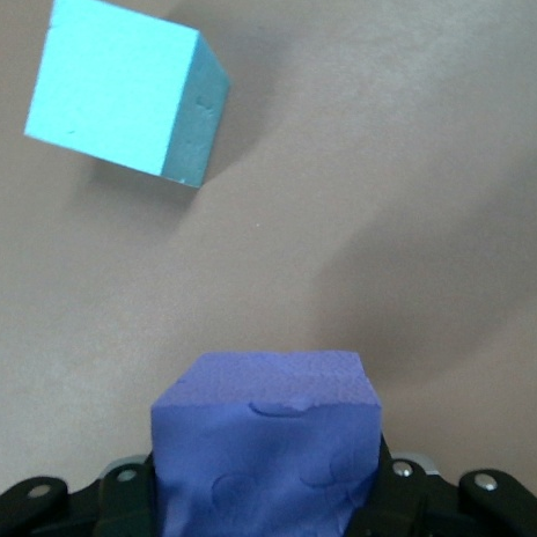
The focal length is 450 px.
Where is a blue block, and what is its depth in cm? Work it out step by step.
Position in the image: (132, 85)
Edge pixels: (42, 61), (220, 116)
Size in the image = √((220 − 42)² + (116 − 61)²) = 186 px
Physical size ≈ 8.0 cm
Distance = focal length × physical size ÷ size in the image = 450 × 8.0 ÷ 186 = 19.4 cm
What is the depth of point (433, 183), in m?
0.233
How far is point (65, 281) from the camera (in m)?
0.248
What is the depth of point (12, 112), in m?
0.241
